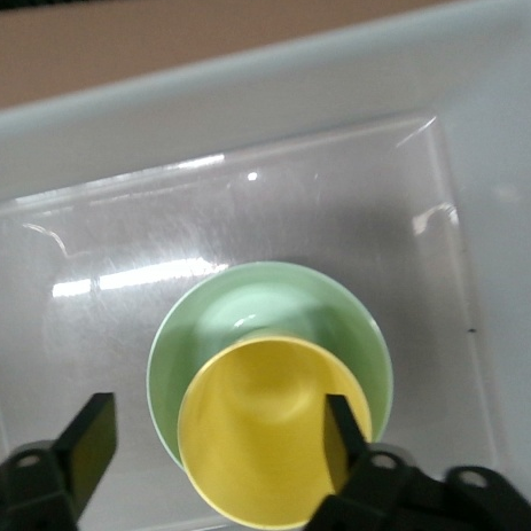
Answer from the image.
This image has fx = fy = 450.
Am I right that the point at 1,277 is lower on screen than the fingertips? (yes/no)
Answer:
No.
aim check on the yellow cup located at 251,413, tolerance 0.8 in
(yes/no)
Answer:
No
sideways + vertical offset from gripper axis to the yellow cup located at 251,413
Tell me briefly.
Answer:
Move 1.3 cm to the right and 3.1 cm down.
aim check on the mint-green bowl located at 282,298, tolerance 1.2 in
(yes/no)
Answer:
No
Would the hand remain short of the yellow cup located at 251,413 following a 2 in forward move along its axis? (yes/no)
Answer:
Yes
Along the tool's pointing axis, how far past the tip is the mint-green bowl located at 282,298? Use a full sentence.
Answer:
Looking down the gripper's axis, the fingertips are behind the mint-green bowl located at 282,298 by 9.1 cm.
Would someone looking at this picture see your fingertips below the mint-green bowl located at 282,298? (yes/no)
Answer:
Yes.
